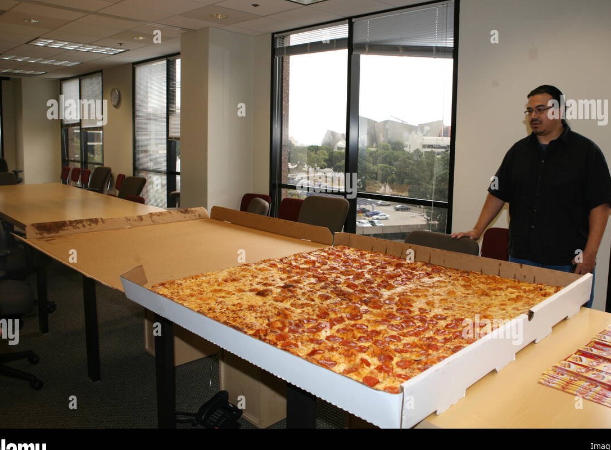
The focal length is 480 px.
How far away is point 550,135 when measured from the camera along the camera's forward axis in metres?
2.34

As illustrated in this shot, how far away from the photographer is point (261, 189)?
6164 millimetres

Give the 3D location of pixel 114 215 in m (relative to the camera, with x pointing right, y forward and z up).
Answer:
(-1.53, 3.90, 0.08)

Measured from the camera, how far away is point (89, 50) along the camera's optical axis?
24.5 feet

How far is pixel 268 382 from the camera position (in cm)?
234

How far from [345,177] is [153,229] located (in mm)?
2526

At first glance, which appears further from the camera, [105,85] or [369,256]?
[105,85]

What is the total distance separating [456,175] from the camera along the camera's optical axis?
13.6 feet

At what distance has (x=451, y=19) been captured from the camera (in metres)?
4.09

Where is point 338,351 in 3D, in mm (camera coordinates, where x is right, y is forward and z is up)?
(85, 1243, -329)

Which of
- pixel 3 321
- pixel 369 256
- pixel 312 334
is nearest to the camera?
pixel 312 334

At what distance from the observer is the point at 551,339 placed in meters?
1.44

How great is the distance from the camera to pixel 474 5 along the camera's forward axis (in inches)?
153

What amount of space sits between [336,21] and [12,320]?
410 centimetres

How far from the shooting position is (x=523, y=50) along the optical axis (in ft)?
11.9

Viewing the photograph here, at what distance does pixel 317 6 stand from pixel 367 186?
6.11ft

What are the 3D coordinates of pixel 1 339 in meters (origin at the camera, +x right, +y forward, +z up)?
(-2.13, 3.46, -0.80)

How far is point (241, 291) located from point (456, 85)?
10.4 feet

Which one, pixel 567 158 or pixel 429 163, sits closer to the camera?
pixel 567 158

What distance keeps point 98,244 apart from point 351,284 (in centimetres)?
154

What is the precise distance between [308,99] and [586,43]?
3.06 m
